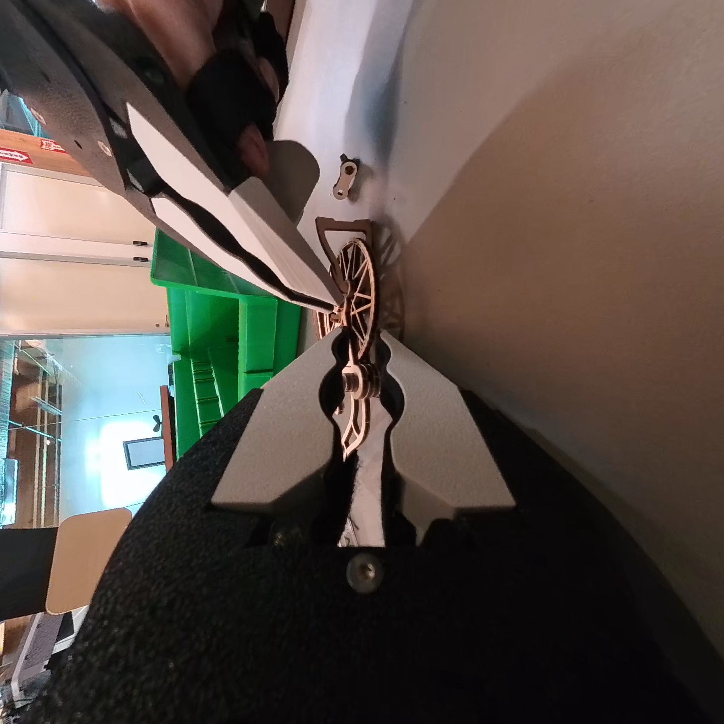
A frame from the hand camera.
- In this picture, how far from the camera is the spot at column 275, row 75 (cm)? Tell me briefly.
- About 15.6 centimeters from the camera.
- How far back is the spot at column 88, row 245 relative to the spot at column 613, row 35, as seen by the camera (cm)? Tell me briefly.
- Looks like 349.7 centimeters.
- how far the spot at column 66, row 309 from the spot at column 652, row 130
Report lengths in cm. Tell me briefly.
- 469.0 centimeters
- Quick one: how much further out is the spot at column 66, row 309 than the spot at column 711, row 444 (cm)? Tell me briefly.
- Roughly 328.2 centimeters.
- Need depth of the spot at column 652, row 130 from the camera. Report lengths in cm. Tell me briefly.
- Around 6.5 centimeters.
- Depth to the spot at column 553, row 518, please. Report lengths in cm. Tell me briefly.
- Roughly 6.1 centimeters.
